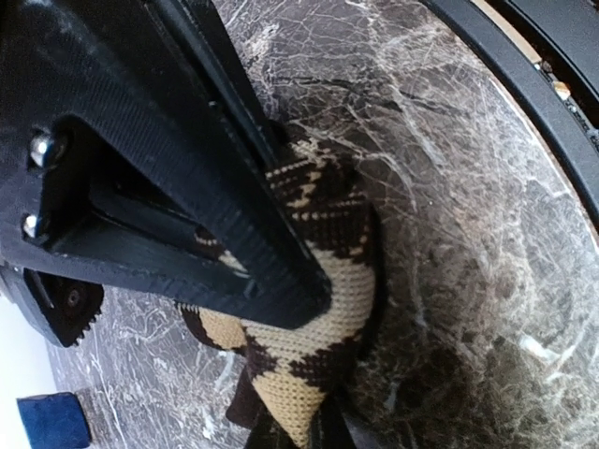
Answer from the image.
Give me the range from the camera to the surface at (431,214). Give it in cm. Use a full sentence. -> The range from the camera to the surface at (431,214) is 7.8 centimeters.
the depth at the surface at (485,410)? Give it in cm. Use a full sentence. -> Measured from the camera, the surface at (485,410) is 6.5 centimeters away.
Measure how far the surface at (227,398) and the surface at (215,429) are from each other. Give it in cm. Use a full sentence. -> The Euclidean distance from the surface at (227,398) to the surface at (215,429) measures 2.6 centimeters.
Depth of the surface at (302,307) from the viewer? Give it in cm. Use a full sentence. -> The surface at (302,307) sits 6.7 centimeters from the camera.
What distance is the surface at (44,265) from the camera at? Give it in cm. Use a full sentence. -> The surface at (44,265) sits 6.0 centimeters from the camera.
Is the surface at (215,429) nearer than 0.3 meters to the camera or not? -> Yes
